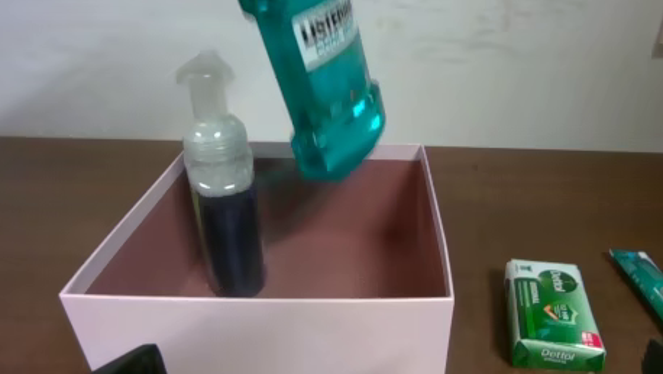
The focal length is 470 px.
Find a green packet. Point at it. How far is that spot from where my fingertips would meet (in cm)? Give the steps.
Where the fingertips would meet: at (391, 371), depth ≈ 9.5 cm
Green packet: at (552, 325), depth ≈ 30.7 cm
Forward = object depth − fingertip depth = 30.7 − 9.5 = 21.2 cm
Right of the fingertips ≈ 10.5 cm
Down from the fingertips ≈ 4.8 cm
Total distance = √(forward² + right² + down²) = √(21.2² + 10.5² + 4.8²) = 24.1 cm
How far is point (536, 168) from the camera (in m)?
0.58
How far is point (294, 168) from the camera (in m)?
0.40
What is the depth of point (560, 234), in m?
0.45
